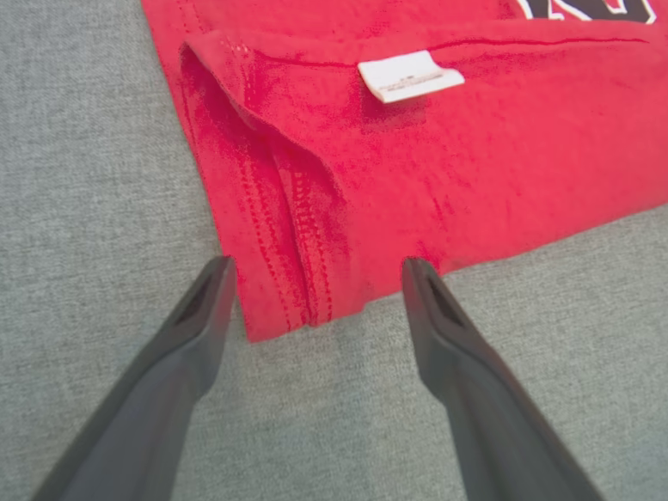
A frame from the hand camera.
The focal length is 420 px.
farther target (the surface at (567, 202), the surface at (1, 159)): The surface at (567, 202).
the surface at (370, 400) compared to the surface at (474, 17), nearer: The surface at (370, 400).
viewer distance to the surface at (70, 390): 0.119 metres.
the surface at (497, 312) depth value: 0.158 metres.
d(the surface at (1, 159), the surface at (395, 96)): 0.128 metres.
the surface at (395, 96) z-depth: 0.146 metres.
